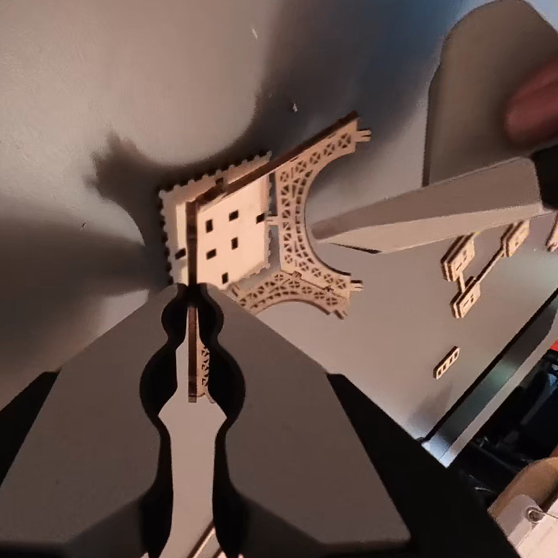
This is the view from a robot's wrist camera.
<question>Can you tell how much farther the camera is from pixel [352, 179] than from pixel [9, 286], in centimetres? Number only.</question>
<answer>9.7</answer>
<question>Estimate how far from the lens pixel [80, 273] is. Give it in centimetres. Number only.</question>
<answer>12.9</answer>
<question>Checking: how far is pixel [9, 286] from pixel [408, 422], in centimetres? Number only.</question>
<answer>38.2</answer>
